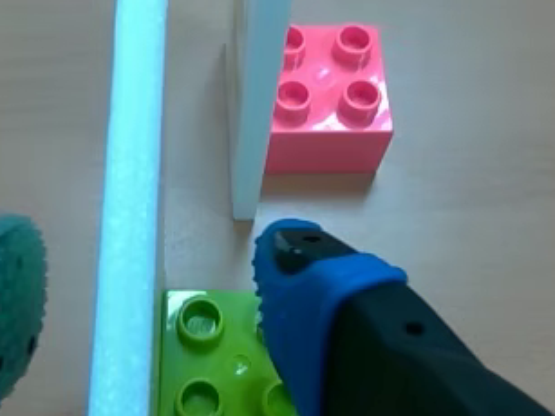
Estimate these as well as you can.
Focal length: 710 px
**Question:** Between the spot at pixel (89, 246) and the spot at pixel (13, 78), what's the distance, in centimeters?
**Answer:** around 5.6 centimeters

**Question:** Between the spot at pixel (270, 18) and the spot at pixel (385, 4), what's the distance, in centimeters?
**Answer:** around 11.2 centimeters

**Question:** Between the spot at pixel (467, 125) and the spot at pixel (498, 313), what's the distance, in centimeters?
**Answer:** around 5.3 centimeters

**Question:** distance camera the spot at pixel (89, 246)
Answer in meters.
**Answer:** around 0.171 meters

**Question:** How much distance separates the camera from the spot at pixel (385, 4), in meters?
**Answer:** around 0.215 meters

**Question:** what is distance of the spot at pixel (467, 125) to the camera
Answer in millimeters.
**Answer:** around 198 millimeters

